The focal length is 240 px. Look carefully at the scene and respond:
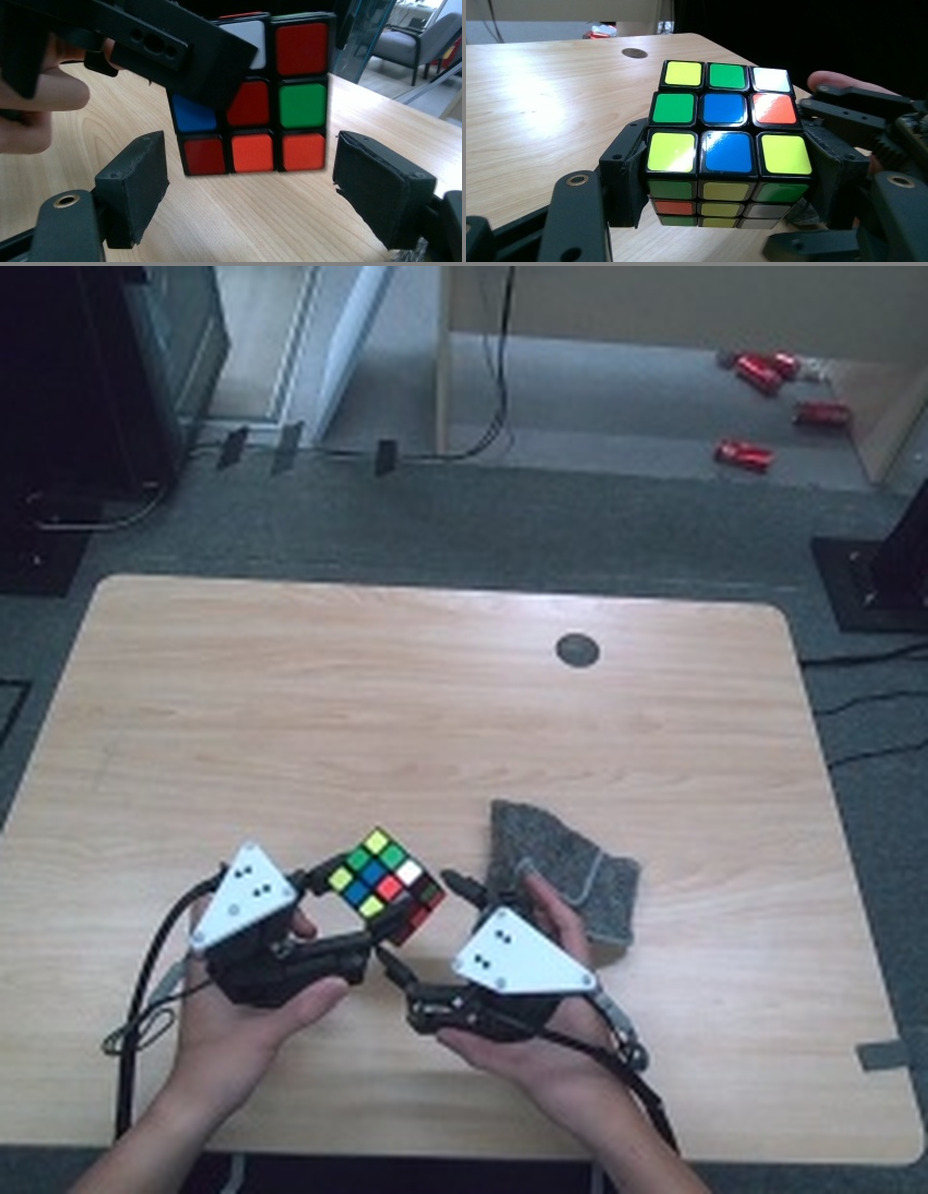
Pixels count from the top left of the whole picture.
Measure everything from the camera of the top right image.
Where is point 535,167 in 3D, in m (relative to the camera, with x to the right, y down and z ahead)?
(-0.146, 0.033, 0.213)

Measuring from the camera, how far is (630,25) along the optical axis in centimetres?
192.2

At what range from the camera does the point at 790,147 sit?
0.08m

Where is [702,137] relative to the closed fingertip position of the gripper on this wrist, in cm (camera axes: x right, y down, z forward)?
(-0.8, 0.1, -2.6)

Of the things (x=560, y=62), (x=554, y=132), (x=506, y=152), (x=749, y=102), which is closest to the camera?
(x=749, y=102)

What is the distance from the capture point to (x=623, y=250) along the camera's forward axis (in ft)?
0.57

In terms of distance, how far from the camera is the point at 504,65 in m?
0.33

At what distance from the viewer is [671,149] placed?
8.3 cm

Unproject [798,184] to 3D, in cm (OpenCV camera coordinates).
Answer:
(3.4, 1.8, 7.8)

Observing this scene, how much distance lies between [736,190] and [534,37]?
174.9 cm

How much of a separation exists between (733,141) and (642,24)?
6.469ft

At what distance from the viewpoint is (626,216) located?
0.07 meters

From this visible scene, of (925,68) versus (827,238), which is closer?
(827,238)

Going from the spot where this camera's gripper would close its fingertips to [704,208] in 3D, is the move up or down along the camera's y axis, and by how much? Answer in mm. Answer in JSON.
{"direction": "down", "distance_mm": 30}

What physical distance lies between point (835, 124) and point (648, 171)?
0.12 meters

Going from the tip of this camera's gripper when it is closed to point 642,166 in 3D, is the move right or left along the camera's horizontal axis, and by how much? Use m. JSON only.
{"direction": "left", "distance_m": 0.028}

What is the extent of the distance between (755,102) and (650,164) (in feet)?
0.15

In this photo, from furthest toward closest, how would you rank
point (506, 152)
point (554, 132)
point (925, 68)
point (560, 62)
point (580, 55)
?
point (925, 68) → point (580, 55) → point (560, 62) → point (554, 132) → point (506, 152)

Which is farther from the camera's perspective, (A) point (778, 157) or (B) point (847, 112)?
(B) point (847, 112)

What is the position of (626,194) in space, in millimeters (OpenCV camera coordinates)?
(-21, 20, 72)

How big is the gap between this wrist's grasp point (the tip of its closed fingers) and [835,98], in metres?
0.10

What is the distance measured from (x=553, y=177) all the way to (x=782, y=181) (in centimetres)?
20.5

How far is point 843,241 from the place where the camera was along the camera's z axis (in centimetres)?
7.8

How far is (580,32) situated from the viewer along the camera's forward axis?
1.84m

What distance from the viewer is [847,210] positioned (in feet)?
0.23

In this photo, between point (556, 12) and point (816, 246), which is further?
point (556, 12)

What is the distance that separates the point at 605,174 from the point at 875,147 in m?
0.15
